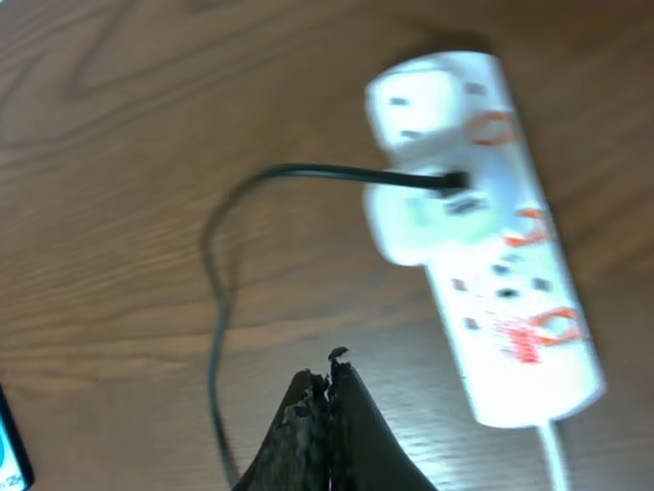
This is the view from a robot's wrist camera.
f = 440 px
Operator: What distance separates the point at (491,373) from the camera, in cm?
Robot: The camera is 24.4 centimeters from the point at (491,373).
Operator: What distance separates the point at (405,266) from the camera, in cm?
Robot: The camera is 28.1 centimeters from the point at (405,266).
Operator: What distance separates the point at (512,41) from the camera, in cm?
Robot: The camera is 25.2 centimeters from the point at (512,41).
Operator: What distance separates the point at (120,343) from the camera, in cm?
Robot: The camera is 36.1 centimeters from the point at (120,343).
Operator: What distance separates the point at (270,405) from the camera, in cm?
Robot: The camera is 31.9 centimeters from the point at (270,405).
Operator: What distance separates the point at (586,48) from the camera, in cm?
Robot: The camera is 24.1 centimeters from the point at (586,48).
